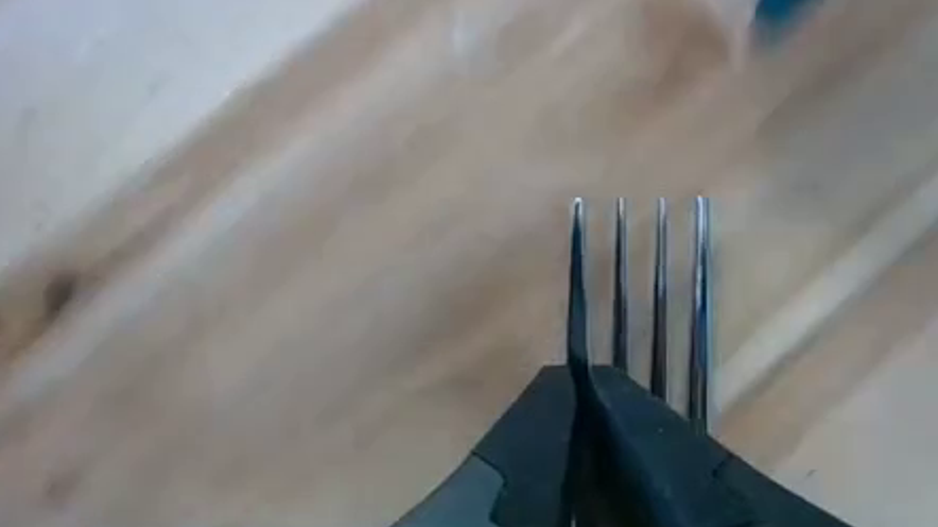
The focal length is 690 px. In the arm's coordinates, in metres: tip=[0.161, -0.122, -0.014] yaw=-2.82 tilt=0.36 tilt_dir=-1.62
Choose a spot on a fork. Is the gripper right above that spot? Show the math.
Fork: pixel (661, 317)
Spot straight below the gripper: (586, 401)
Error right in the picture ~ 0.012 m
Error up in the picture ~ 0.013 m
Picture right, in the arm's axes = (cos(yaw), sin(yaw)) = (cos(-2.82), sin(-2.82)) = (-0.949, -0.316)
Picture up, in the arm's axes = (-sin(yaw), cos(yaw)) = (0.316, -0.949)
Move = error right * picture right + error up * picture up = 0.012 * (-0.949, -0.316) + 0.013 * (0.316, -0.949) = (-0.007, -0.016) m
New position = tip + move = (0.161, -0.122) + (-0.007, -0.016) = (0.154, -0.138) m
Length of the move = sqrt((-0.007)**2 + (-0.016)**2) = 0.017 m
Lined up (within 0.02 m)? 0.017 < 0.02, so yes
